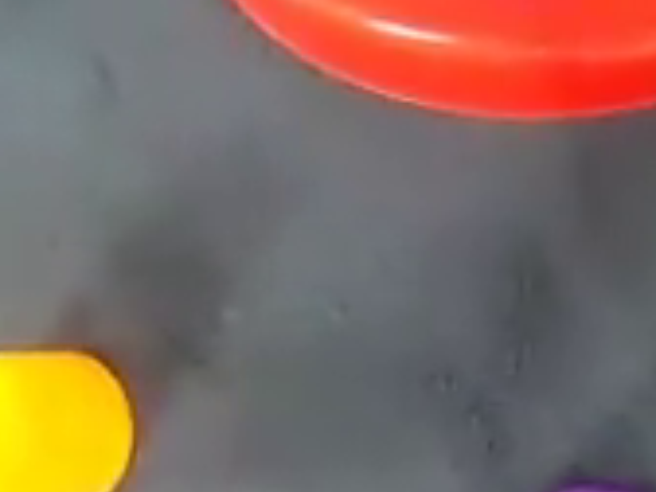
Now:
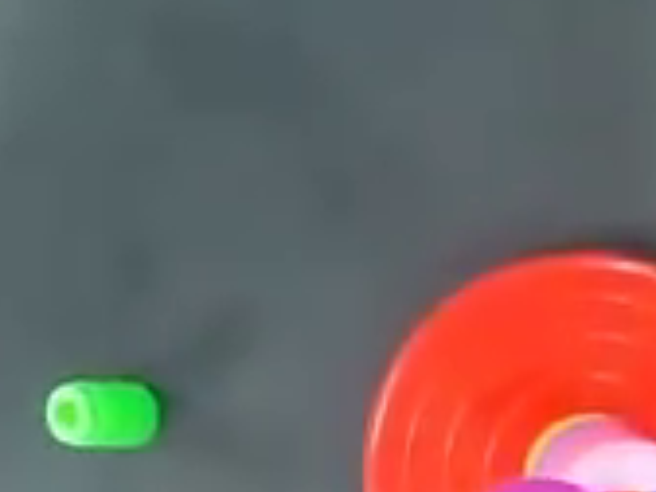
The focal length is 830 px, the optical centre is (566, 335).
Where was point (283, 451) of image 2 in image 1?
out of view
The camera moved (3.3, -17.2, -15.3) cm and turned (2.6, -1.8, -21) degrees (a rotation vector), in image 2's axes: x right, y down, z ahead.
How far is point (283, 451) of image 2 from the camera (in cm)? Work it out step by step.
Match in image 1: out of view, so can't triangulate
Depth ≈ 32.0 cm
